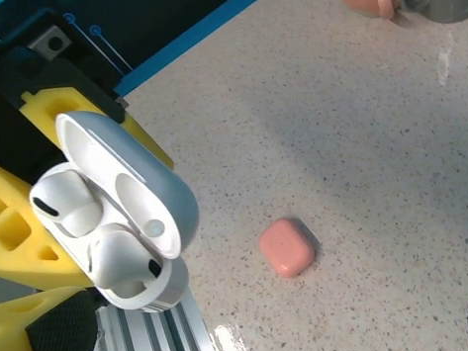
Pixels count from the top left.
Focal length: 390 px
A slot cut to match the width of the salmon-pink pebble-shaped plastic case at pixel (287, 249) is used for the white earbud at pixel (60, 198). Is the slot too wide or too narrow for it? Too wide.
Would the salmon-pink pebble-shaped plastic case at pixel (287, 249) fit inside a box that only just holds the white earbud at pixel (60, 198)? No.
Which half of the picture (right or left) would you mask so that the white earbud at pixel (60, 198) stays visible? Right.
